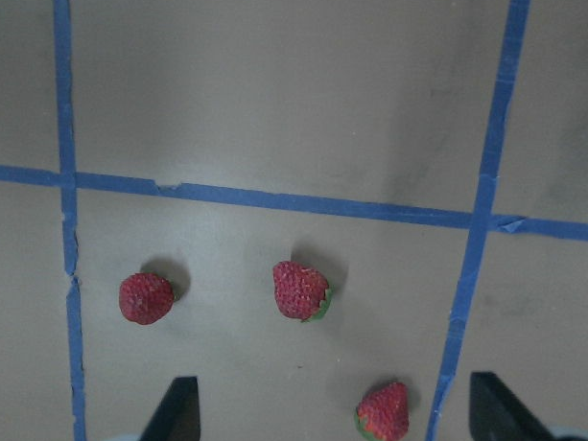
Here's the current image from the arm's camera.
The spot at (x=38, y=411) vs the spot at (x=74, y=195), which is nearer the lens?
the spot at (x=74, y=195)

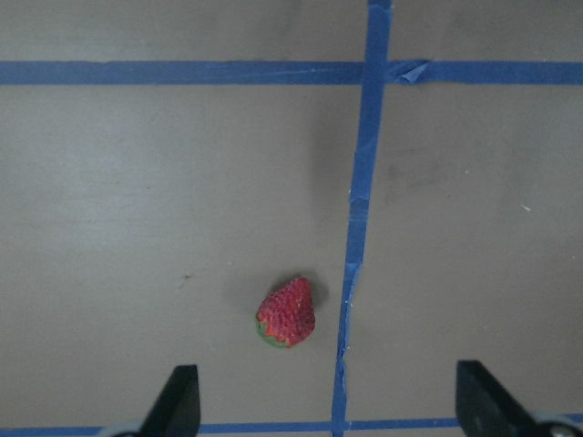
The spot at (x=380, y=274) vs the spot at (x=12, y=99), which is nearer the lens?
the spot at (x=12, y=99)

